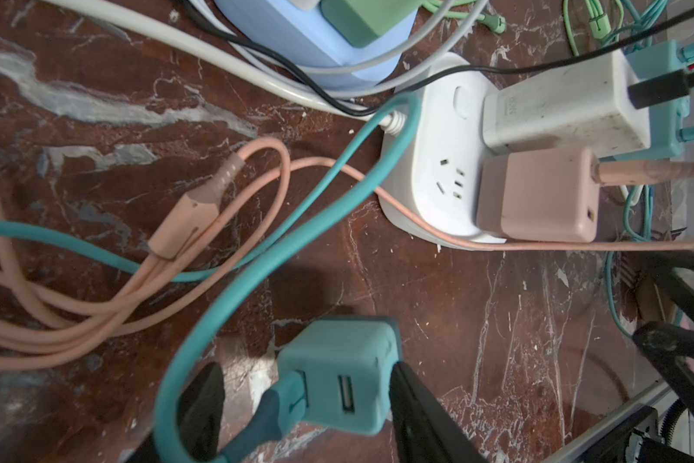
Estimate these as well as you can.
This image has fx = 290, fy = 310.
If you set aside whichever of the white socket at 433,165 and the teal plug at 338,377 is farther from the camera, is the white socket at 433,165 what remains?
Answer: No
To bring the white socket at 433,165 within the gripper's grasp, should the gripper travel toward the camera image's right side?
Answer: Yes
With two side-by-side cameras at this spot, which would have the bigger pixel offset between views: the teal plug at 338,377 or the white socket at 433,165?
Answer: The teal plug
